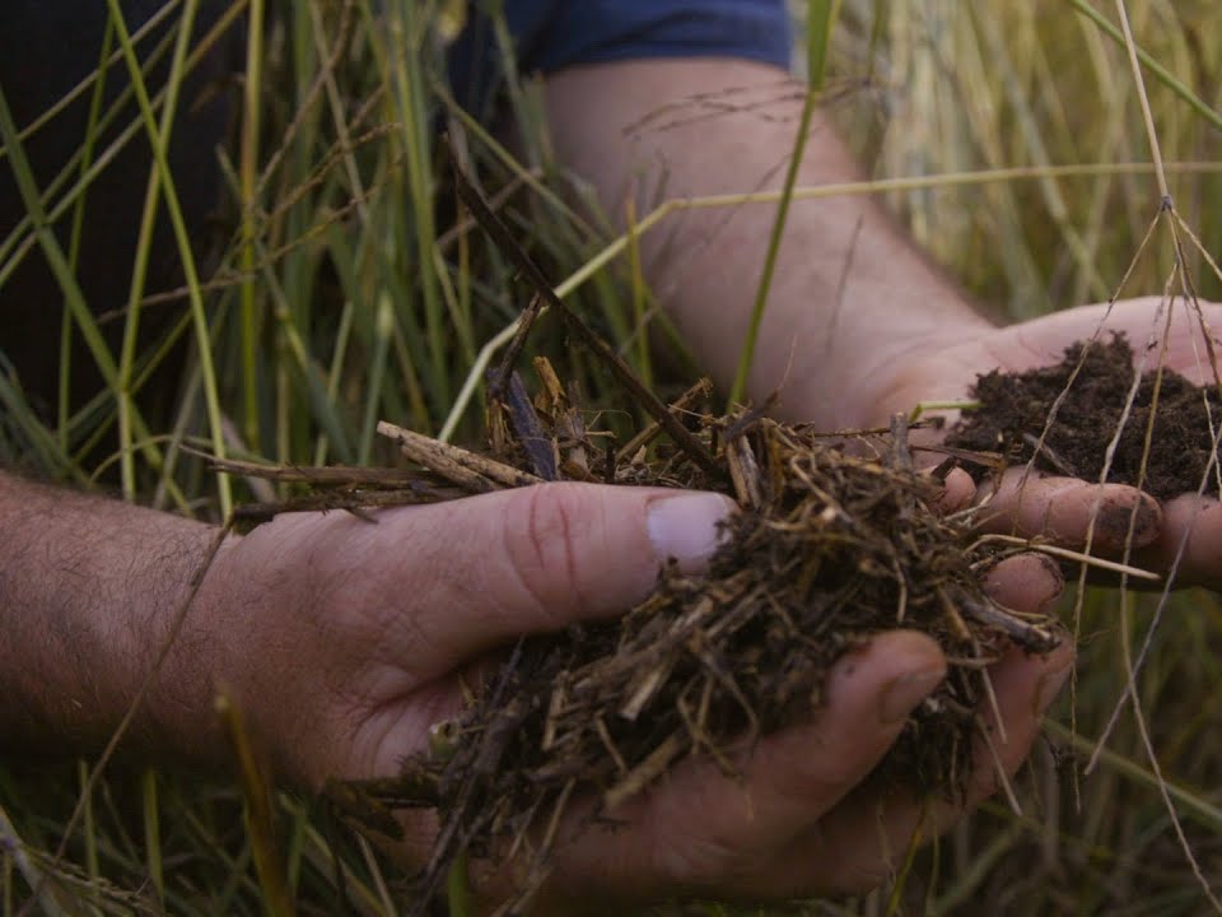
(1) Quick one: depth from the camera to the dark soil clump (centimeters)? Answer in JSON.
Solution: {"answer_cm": 41.7}
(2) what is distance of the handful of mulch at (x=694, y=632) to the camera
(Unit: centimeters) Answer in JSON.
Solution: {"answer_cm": 32.2}
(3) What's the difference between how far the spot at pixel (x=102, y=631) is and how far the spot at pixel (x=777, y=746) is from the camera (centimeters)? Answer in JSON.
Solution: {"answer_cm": 7.2}
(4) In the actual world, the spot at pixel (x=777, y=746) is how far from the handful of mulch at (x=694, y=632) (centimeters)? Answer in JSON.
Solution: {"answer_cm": 2.9}
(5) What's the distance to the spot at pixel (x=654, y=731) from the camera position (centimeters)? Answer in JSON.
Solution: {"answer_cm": 32.9}
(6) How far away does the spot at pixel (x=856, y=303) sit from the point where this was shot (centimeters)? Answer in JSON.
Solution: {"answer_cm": 57.1}
